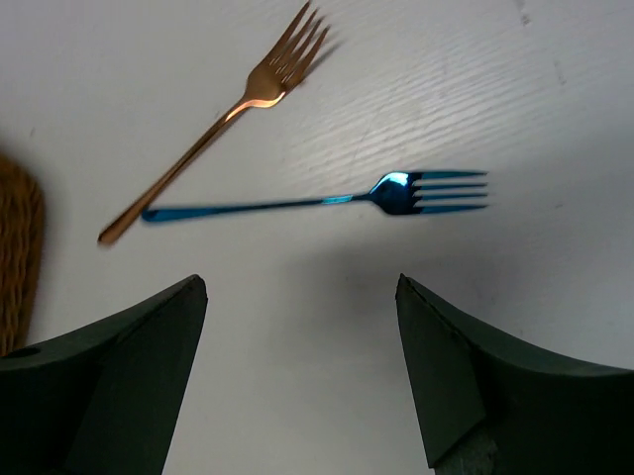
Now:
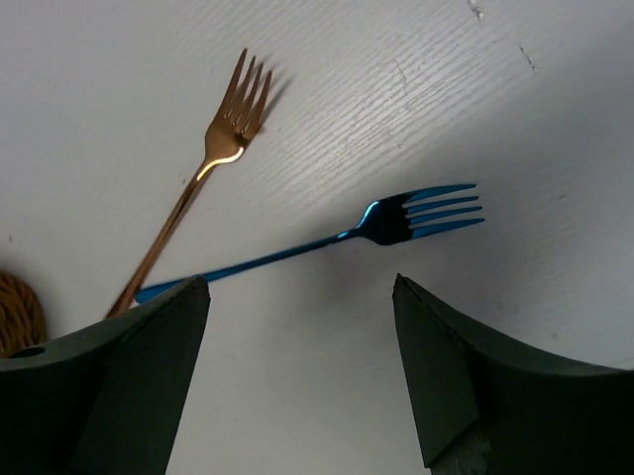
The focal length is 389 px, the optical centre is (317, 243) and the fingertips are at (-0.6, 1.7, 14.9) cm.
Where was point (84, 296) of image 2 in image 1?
[89, 204]
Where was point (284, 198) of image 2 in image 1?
[308, 151]
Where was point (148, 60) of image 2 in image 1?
out of view
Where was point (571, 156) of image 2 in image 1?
[575, 171]
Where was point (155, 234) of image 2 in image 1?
[174, 161]
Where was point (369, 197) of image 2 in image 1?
[387, 168]
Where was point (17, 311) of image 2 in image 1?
[22, 200]
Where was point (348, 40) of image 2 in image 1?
[404, 18]
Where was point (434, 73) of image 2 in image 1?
[474, 67]
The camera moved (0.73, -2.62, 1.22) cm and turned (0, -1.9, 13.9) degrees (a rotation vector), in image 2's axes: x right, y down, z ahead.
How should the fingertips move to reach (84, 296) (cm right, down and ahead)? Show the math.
Match in image 1: (89, 204)
Lens distortion: small
With the camera's turn undone = (89, 204) rotated by (0, 1.9, -13.9) degrees = (103, 258)
Disparity in y = 258 - 296 = -38 px
Pixels from centre = 258 - 243 = 15 px
Depth = (focal length * move down - pixels from centre * move ahead) / disparity = (389 * (-2.62) - 15 * 1.22) / (-38) = (-1019.18 - 18.3) / (-38) = -1037.48 / (-38) = 27.3 cm
Right of the camera ≈ -16.5 cm
Down from the camera ≈ 3.8 cm
From the fingertips = (right, down, depth) - fingertips = (-16.5, 3.8, 27.3) - (-0.6, 1.7, 14.9) = (-15.9, 2.1, 12.4) cm
If I closed now, would that point be between the fingertips? no
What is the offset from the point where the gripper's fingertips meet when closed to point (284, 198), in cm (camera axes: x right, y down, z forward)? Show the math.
Match in image 1: (308, 151)
Lens distortion: small
With the camera's turn undone = (308, 151) rotated by (0, 1.9, -13.9) degrees = (299, 154)
Disparity in y = 154 - 198 = -44 px
Pixels from centre = 154 - 243 = -89 px
Depth = (focal length * move down - pixels from centre * move ahead) / disparity = (389 * (-2.62) - (-89) * 1.22) / (-44) = (-1019.18 - (-108.58)) / (-44) = -910.6 / (-44) = 20.7 cm
Right of the camera = (x - centre x) * depth / focal length = (284 - 317) * 20.7 / 389 = -1.8 cm
Down from the camera = (y - centre y) * depth / focal length = (198 - 243) * 20.7 / 389 = -2.4 cm
From the fingertips = (right, down, depth) - fingertips = (-1.8, -2.4, 20.7) - (-0.6, 1.7, 14.9) = (-1.2, -4.1, 5.8) cm
If I closed now, would that point be between the fingertips? no
